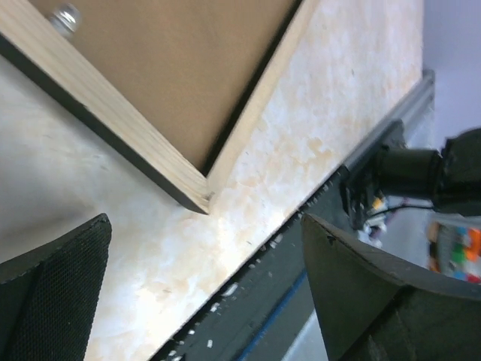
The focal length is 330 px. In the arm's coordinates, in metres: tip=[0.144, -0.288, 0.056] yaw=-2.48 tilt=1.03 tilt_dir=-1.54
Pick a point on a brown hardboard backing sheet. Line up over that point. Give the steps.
Brown hardboard backing sheet: pixel (177, 50)
Spot straight below the gripper: (151, 209)
Offset right in the image: about 0.012 m
Offset up in the image: about 0.086 m
Image right, in the arm's axes = (cos(yaw), sin(yaw)) = (cos(-2.48), sin(-2.48)) = (-0.789, -0.614)
Image up, in the arm's axes = (-sin(yaw), cos(yaw)) = (0.614, -0.789)
Move = offset right * image right + offset up * image up = 0.012 * (-0.789, -0.614) + 0.086 * (0.614, -0.789) = (0.043, -0.075) m
Goal = tip + move = (0.144, -0.288) + (0.043, -0.075) = (0.187, -0.363) m
Length of the move = sqrt(0.043^2 + (-0.075)^2) = 0.086 m
Lined up already (within 0.02 m)? 0.086 >= 0.02, so no
